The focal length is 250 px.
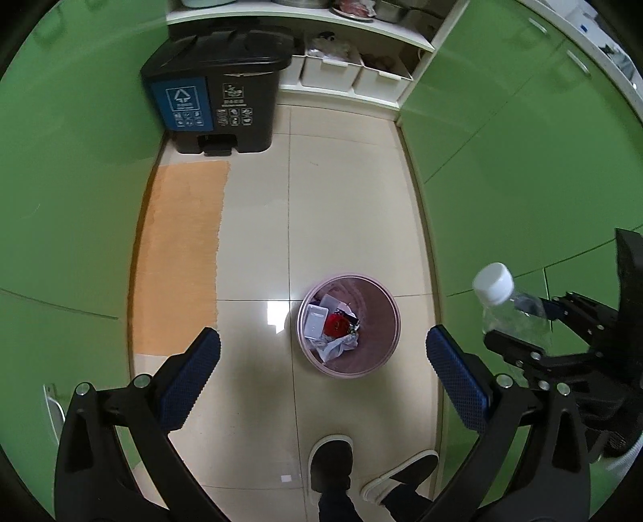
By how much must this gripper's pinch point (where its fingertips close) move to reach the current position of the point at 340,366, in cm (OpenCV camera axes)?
(4.3, 20.5, 39.2)

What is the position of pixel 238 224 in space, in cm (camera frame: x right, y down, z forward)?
(-24.0, -10.5, 68.4)

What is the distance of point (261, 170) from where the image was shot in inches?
29.42

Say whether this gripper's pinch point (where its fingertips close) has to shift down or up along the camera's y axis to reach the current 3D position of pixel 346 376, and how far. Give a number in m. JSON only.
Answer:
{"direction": "down", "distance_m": 0.187}

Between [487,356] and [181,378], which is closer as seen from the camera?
[181,378]

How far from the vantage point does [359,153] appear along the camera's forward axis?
2.777 ft

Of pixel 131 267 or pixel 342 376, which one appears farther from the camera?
pixel 131 267

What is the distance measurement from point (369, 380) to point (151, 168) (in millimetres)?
951

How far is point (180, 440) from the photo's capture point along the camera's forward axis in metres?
0.47

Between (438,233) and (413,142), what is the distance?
38.2 centimetres

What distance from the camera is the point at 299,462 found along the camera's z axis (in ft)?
1.73

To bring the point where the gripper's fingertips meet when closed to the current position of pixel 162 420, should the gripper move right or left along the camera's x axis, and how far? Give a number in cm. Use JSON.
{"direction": "left", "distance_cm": 5.1}

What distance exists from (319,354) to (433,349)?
472 millimetres

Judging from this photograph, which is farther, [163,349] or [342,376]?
[163,349]

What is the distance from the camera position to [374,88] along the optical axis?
31.43 inches

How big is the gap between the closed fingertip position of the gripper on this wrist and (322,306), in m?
0.48

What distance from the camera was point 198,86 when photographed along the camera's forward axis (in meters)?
0.45

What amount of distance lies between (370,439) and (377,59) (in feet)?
4.59

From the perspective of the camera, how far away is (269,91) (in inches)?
20.80

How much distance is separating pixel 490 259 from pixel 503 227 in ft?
0.30

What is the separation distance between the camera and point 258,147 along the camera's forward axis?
2.447 ft

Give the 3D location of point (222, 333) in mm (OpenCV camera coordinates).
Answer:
(-261, 192, 594)

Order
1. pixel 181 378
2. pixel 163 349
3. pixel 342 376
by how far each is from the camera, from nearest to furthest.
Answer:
pixel 181 378, pixel 342 376, pixel 163 349

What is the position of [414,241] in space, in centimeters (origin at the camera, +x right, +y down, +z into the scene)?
(31.5, -6.4, 79.0)

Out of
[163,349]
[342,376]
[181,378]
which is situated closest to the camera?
[181,378]

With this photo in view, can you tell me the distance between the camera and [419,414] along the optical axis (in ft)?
2.06

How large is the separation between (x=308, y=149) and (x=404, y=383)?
2.740ft
